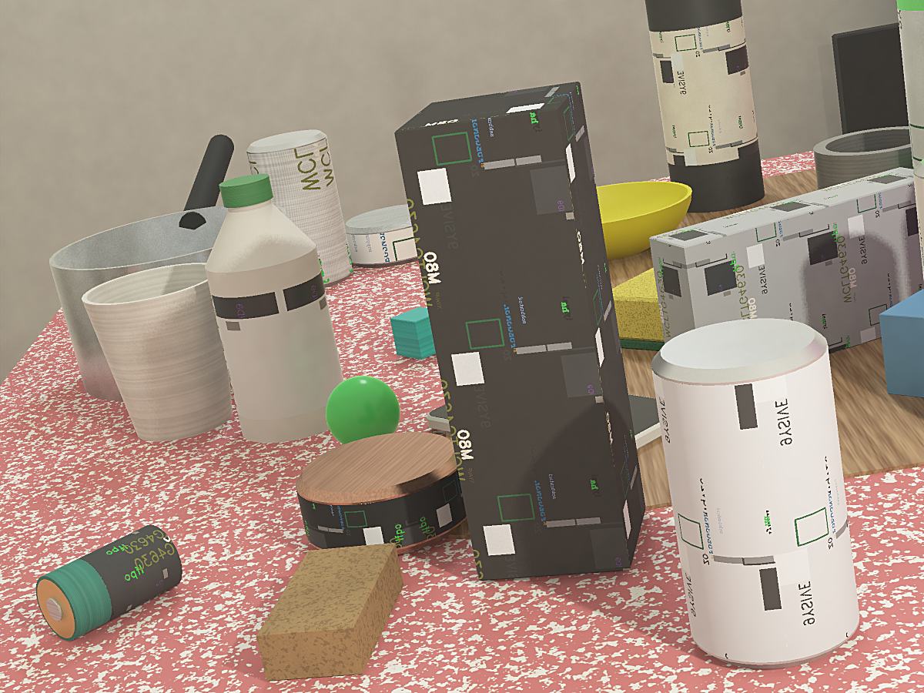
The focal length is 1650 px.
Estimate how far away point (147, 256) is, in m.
1.25
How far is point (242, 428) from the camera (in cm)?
100.5
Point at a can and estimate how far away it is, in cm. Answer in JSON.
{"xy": [306, 194], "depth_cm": 131.7}
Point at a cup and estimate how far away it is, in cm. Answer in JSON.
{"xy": [164, 349], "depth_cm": 100.2}
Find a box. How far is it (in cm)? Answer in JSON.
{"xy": [525, 330], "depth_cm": 70.1}
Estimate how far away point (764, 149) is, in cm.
379.7
